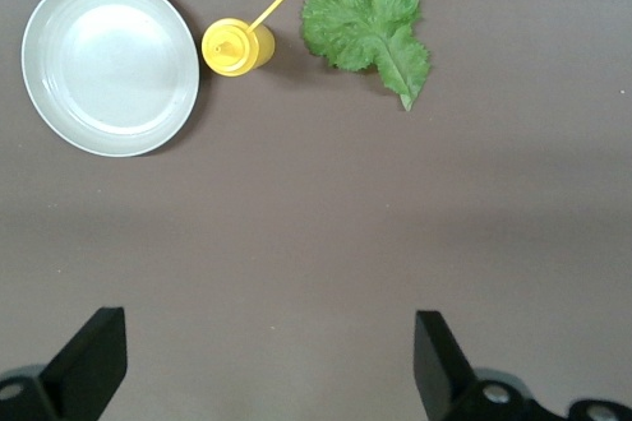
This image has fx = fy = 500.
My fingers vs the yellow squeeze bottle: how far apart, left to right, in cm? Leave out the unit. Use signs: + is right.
-4.3
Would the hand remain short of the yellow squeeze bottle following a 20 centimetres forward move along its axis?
Yes
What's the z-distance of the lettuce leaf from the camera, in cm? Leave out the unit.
51.5
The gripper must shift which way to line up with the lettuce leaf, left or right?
right
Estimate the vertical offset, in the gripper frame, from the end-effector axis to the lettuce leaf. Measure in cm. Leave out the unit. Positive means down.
-15.6
